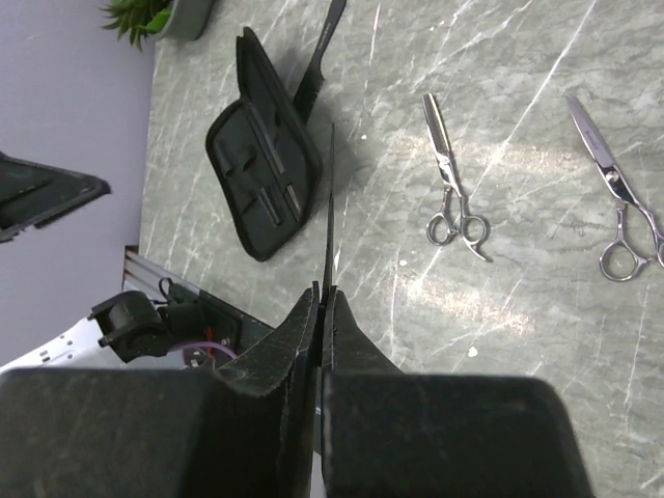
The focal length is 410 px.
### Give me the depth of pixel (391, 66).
approx. 0.417 m

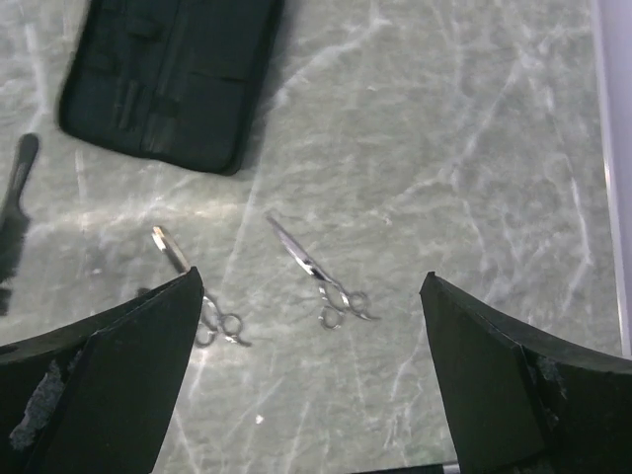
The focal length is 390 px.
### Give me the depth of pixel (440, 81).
approx. 0.441 m

